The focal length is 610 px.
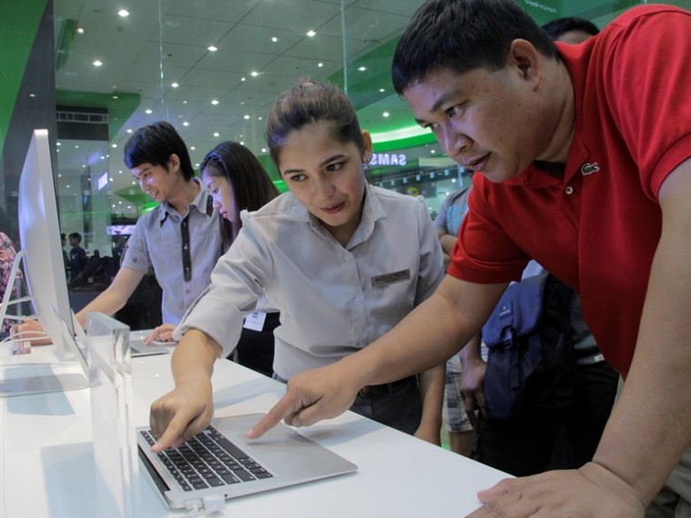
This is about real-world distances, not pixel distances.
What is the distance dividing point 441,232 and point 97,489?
192cm

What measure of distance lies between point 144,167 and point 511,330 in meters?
1.55

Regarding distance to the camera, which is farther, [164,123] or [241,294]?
[164,123]

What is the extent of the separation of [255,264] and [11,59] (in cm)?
389

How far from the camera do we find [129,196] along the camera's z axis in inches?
169

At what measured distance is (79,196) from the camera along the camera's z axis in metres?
4.27

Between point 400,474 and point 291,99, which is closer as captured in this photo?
point 400,474

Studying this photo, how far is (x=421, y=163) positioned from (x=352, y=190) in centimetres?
338

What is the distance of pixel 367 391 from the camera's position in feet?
4.09

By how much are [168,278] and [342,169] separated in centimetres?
155

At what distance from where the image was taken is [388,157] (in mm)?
4619

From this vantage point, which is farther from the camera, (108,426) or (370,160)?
(370,160)

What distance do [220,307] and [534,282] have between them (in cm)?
87

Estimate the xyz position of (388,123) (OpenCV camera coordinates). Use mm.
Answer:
(323, -1005, 4509)

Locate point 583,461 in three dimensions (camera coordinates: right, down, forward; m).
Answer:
(0.60, 0.51, 1.54)

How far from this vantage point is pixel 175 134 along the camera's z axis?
246cm

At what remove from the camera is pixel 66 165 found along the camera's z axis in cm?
425

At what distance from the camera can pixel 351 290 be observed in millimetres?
1319

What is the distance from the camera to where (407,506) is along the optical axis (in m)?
0.69

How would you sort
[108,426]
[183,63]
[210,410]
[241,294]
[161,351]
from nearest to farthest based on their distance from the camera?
[108,426]
[210,410]
[241,294]
[161,351]
[183,63]

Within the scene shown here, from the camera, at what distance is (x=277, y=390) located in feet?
4.19

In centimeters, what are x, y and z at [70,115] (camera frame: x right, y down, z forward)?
(-197, -103, 433)

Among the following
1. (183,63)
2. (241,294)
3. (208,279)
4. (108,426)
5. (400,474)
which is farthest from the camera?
(183,63)
